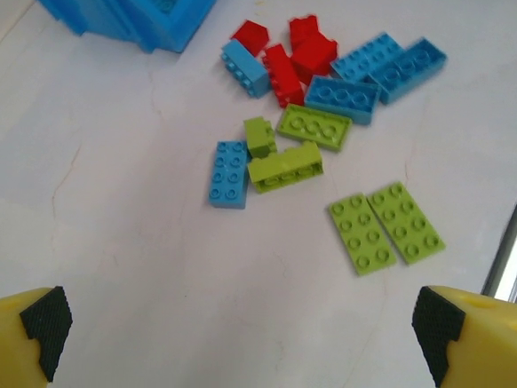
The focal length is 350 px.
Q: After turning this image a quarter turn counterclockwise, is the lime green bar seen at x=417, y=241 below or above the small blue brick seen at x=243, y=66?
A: above
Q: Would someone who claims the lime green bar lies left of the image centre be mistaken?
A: yes
